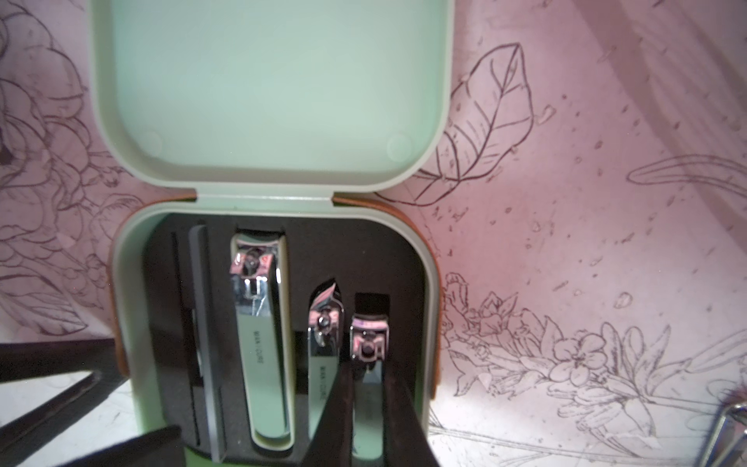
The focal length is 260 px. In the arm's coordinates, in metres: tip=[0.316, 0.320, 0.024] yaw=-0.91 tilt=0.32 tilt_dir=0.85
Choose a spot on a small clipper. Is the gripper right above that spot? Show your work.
Small clipper: pixel (368, 339)
Spot straight below the gripper: (369, 377)
Offset right in the picture ~ 0.000 m
Offset up in the picture ~ 0.016 m
Picture right, in the arm's axes = (cos(yaw), sin(yaw)) = (cos(-0.91), sin(-0.91)) = (0.614, -0.790)
Picture up, in the arm's axes = (-sin(yaw), cos(yaw)) = (0.790, 0.614)
Move = offset right * picture right + offset up * picture up = 0.000 * (0.614, -0.790) + 0.016 * (0.790, 0.614) = (0.013, 0.010) m
New position = tip + move = (0.316, 0.320) + (0.013, 0.010) = (0.329, 0.330) m
Distance to move = sqrt(0.013**2 + 0.010**2) = 0.016 m
Lined up (within 0.02 m)? 0.016 < 0.02, so yes
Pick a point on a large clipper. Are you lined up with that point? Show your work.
Large clipper: pixel (261, 343)
Spot straight below the gripper: (369, 377)
Offset right in the picture ~ -0.037 m
Offset up in the picture ~ 0.014 m
Picture right, in the arm's axes = (cos(yaw), sin(yaw)) = (cos(-0.91), sin(-0.91)) = (0.614, -0.790)
Picture up, in the arm's axes = (-sin(yaw), cos(yaw)) = (0.790, 0.614)
Move = offset right * picture right + offset up * picture up = -0.037 * (0.614, -0.790) + 0.014 * (0.790, 0.614) = (-0.012, 0.038) m
New position = tip + move = (0.316, 0.320) + (-0.012, 0.038) = (0.304, 0.358) m
Distance to move = sqrt((-0.012)**2 + 0.038**2) = 0.040 m
Lined up (within 0.02 m)? 0.040 >= 0.02, so no
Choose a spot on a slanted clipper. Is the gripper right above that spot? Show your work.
Slanted clipper: pixel (323, 343)
Spot straight below the gripper: (369, 377)
Offset right in the picture ~ -0.015 m
Offset up in the picture ~ 0.014 m
Picture right, in the arm's axes = (cos(yaw), sin(yaw)) = (cos(-0.91), sin(-0.91)) = (0.614, -0.790)
Picture up, in the arm's axes = (-sin(yaw), cos(yaw)) = (0.790, 0.614)
Move = offset right * picture right + offset up * picture up = -0.015 * (0.614, -0.790) + 0.014 * (0.790, 0.614) = (0.002, 0.020) m
New position = tip + move = (0.316, 0.320) + (0.002, 0.020) = (0.318, 0.340) m
Distance to move = sqrt(0.002**2 + 0.020**2) = 0.02010 m
Lined up (within 0.02 m)? 0.02010 >= 0.02, so no
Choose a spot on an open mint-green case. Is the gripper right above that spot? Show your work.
Open mint-green case: pixel (271, 92)
Spot straight below the gripper: (369, 377)
Offset right in the picture ~ -0.032 m
Offset up in the picture ~ 0.092 m
Picture right, in the arm's axes = (cos(yaw), sin(yaw)) = (cos(-0.91), sin(-0.91)) = (0.614, -0.790)
Picture up, in the arm's axes = (-sin(yaw), cos(yaw)) = (0.790, 0.614)
Move = offset right * picture right + offset up * picture up = -0.032 * (0.614, -0.790) + 0.092 * (0.790, 0.614) = (0.053, 0.082) m
New position = tip + move = (0.316, 0.320) + (0.053, 0.082) = (0.369, 0.402) m
Distance to move = sqrt(0.053**2 + 0.082**2) = 0.098 m
Lined up (within 0.02 m)? 0.098 >= 0.02, so no
